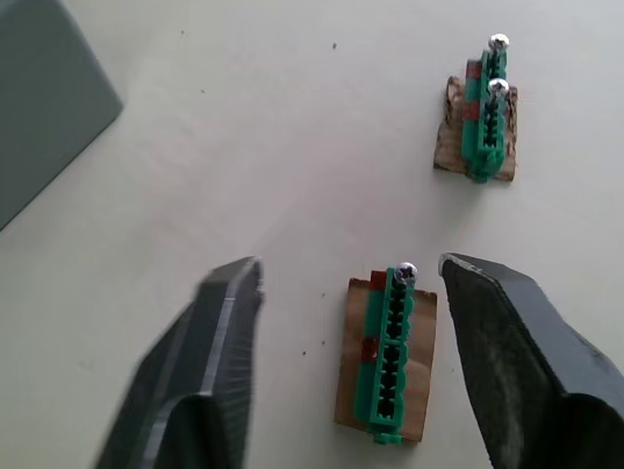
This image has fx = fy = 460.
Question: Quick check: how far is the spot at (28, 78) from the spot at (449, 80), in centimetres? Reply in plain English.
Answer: distance from the spot at (28, 78) to the spot at (449, 80) is roughly 14.4 centimeters

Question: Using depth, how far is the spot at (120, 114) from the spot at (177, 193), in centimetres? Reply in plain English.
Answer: The spot at (177, 193) lies at a distance from the spot at (120, 114) of about 4.5 centimeters.

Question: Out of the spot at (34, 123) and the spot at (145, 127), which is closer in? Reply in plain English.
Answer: Out of the spot at (34, 123) and the spot at (145, 127), closest to the camera is the spot at (34, 123).

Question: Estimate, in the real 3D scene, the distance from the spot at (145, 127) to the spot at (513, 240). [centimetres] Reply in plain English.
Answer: From the spot at (145, 127) to the spot at (513, 240) it is 13.9 centimeters.

